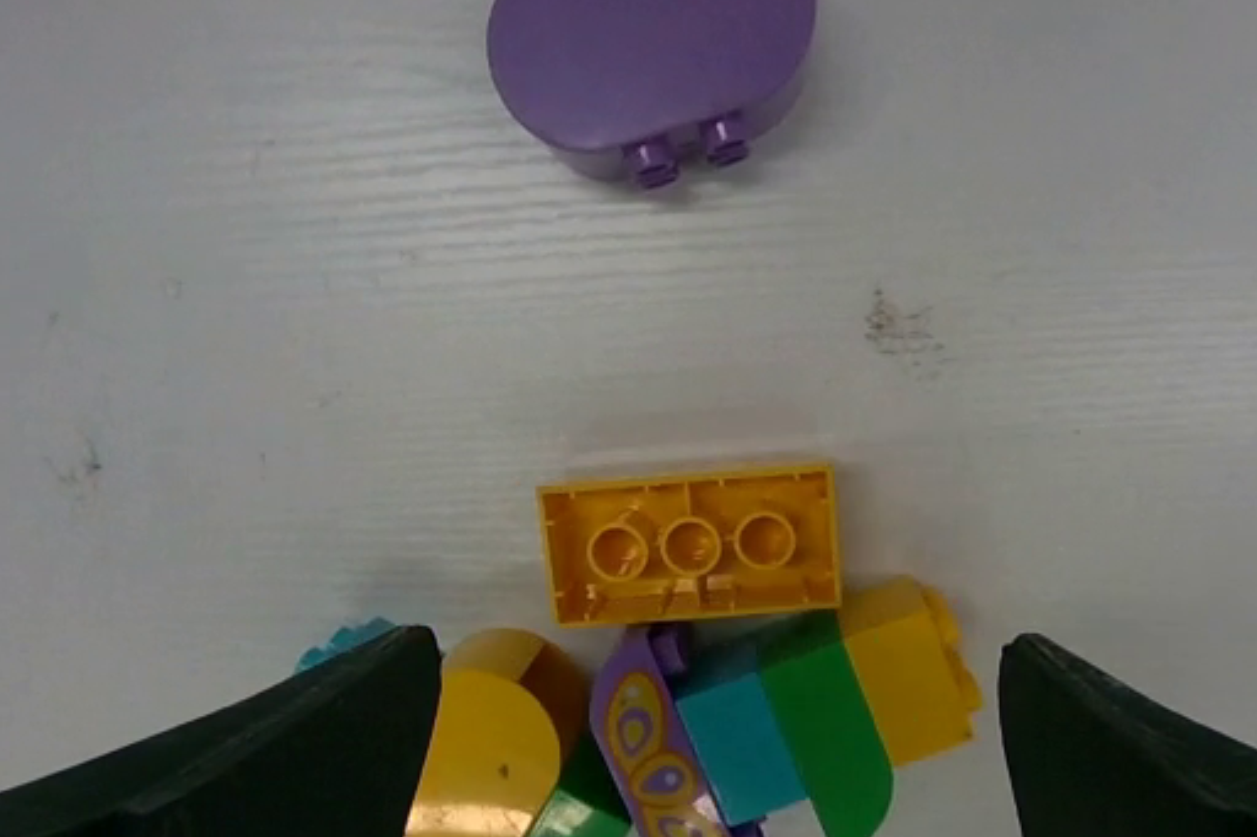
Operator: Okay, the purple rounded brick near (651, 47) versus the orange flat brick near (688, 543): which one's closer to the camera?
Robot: The purple rounded brick
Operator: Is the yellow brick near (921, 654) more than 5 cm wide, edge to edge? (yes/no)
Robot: No
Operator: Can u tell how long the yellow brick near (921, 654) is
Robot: 4 cm
